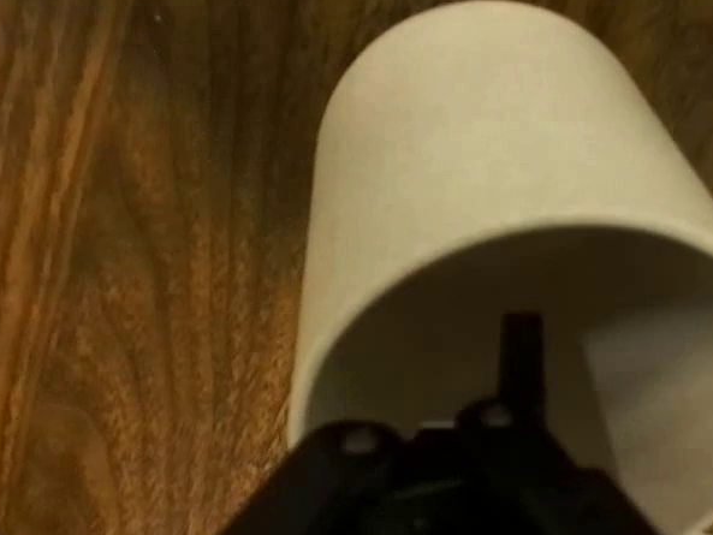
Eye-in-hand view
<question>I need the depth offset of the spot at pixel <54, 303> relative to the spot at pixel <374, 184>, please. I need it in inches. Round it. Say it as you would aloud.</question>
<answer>Four inches.</answer>
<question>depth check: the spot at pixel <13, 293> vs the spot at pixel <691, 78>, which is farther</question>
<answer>The spot at pixel <13, 293>.</answer>
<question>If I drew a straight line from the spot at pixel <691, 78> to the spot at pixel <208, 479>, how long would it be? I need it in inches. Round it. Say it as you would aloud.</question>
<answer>Seven inches.</answer>
